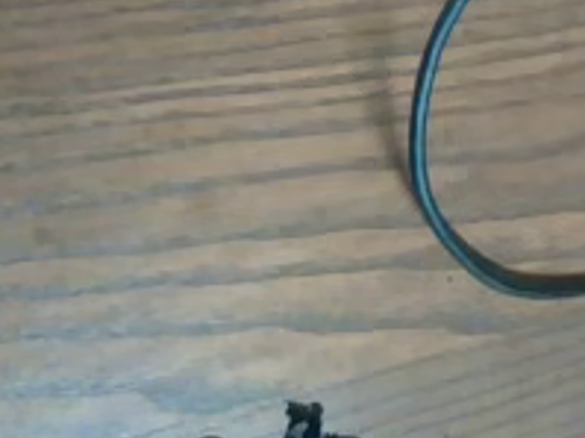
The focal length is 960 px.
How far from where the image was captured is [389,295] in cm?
28.7

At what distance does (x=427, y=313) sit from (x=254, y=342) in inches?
2.14

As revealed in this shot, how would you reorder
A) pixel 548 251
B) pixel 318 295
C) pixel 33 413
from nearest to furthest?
pixel 33 413, pixel 318 295, pixel 548 251

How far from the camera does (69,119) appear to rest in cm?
26.0

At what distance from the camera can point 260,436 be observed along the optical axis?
0.900ft

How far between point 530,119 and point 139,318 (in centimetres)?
13.7

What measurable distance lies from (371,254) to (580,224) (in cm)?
7.3

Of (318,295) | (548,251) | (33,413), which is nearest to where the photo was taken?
(33,413)

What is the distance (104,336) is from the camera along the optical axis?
0.262 meters

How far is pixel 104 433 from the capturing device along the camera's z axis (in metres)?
0.261

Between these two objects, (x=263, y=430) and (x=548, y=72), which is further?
(x=548, y=72)

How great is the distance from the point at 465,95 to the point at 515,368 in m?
0.086

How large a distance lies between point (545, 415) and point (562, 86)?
0.104 meters

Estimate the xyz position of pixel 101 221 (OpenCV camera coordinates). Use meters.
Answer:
(-0.052, 0.001, 0.262)

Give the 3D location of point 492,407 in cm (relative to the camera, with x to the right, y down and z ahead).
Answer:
(6.1, 5.7, 29.6)

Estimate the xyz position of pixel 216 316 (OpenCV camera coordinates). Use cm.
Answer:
(-2.2, 2.7, 27.1)

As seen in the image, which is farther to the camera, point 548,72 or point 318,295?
point 548,72

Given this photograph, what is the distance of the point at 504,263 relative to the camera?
0.298m

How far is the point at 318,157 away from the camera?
0.281m

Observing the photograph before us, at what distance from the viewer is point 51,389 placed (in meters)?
0.257

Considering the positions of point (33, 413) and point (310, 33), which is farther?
point (310, 33)

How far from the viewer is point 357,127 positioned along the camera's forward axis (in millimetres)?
285
